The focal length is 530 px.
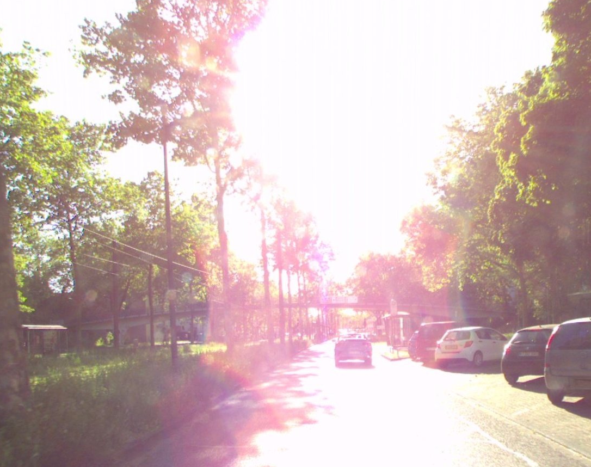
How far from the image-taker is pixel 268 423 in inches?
338

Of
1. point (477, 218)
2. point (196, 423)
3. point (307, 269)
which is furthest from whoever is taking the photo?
point (307, 269)

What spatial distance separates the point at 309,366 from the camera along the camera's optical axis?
23.6 m

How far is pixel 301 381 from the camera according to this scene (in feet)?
52.8

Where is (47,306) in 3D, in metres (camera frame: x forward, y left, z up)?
(75.15, 34.50, -10.29)

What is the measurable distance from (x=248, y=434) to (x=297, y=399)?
4.23m

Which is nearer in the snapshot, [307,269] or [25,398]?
[25,398]

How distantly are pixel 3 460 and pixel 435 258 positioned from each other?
34216 millimetres

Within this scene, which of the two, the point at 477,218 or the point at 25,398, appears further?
the point at 477,218

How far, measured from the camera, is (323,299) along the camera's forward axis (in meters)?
77.5

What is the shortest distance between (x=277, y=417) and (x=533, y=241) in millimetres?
14853

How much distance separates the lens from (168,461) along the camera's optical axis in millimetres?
6046

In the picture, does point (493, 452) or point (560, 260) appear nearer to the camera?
point (493, 452)

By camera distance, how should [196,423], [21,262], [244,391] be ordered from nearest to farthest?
1. [196,423]
2. [244,391]
3. [21,262]

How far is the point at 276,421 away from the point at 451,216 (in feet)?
98.5

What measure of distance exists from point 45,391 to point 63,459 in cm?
203

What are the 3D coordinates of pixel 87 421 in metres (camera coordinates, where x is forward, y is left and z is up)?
(5.15, 2.07, -1.85)

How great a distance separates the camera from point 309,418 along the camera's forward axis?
9.02m

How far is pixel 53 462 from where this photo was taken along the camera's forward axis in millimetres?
4978

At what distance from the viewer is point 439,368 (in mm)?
19696

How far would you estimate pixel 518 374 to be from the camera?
527 inches

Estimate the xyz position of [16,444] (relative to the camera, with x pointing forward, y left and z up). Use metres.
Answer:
(4.71, 2.55, -1.90)

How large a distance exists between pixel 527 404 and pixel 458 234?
105ft
